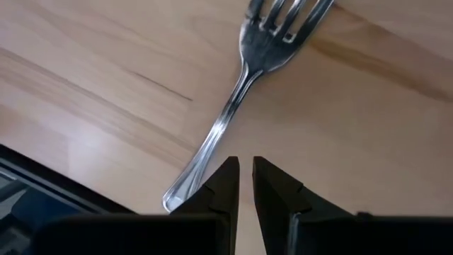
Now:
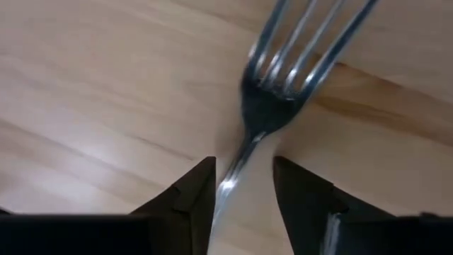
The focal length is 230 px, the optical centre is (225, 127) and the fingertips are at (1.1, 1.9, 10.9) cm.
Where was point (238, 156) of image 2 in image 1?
[231, 99]
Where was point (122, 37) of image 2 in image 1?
out of view
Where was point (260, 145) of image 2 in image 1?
[255, 87]
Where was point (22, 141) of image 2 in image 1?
[23, 72]
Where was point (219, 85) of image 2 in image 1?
[222, 23]
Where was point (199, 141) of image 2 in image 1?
[198, 80]
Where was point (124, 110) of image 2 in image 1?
[128, 45]
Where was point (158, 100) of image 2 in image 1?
[162, 36]
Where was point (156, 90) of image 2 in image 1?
[162, 25]
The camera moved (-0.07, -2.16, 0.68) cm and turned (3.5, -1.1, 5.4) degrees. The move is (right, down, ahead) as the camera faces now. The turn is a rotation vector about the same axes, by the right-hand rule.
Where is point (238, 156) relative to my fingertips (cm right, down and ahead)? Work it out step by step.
Same point in image 1: (231, 99)
Lens distortion: small
Corrected for the turn = (231, 99) rotated by (-3.5, 1.1, -5.4) degrees = (233, 112)
Parallax in y = 112 - 156 = -44 px
Pixels from centre = 112 - 127 = -15 px
Depth = (focal length × move down - pixels from centre × move ahead) / parallax = (230 × (-2.16) - (-15) × 0.68) / (-44) = (-496.8 - (-10.2)) / (-44) = -486.6 / (-44) = 11.1 cm
Right of the camera = (x - centre x) × depth / focal length = (238 - 225) × 11.1 / 230 = 0.6 cm
Down from the camera = (y - centre y) × depth / focal length = (156 - 127) × 11.1 / 230 = 1.4 cm
Offset = (right, down, depth) - fingertips = (0.6, 1.4, 11.1) - (1.1, 1.9, 10.9) = (-0.5, -0.5, 0.2) cm
If I closed now, would that point be between the fingertips? yes
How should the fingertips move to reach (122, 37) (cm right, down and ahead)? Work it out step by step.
Same point in image 1: out of view, so can't triangulate
Depth ≈ 9.6 cm
Right of the camera = (x - centre x) × depth / focal length = (122 - 225) × 9.6 / 230 = -4.3 cm
Down from the camera = (y - centre y) × depth / focal length = (37 - 127) × 9.6 / 230 = -3.8 cm
Offset = (right, down, depth) - fingertips = (-4.3, -3.8, 9.6) - (1.1, 1.9, 10.9) = (-5.4, -5.7, -1.3) cm
If I closed now, would that point be between the fingertips? no
